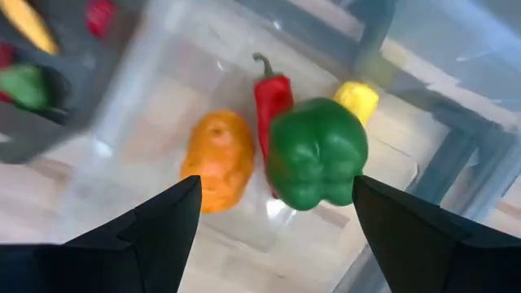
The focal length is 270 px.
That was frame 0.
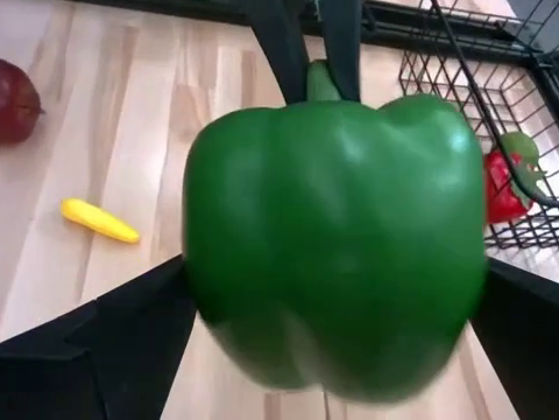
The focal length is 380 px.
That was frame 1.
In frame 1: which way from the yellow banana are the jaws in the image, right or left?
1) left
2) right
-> 2)
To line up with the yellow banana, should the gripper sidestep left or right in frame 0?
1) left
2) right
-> 1)
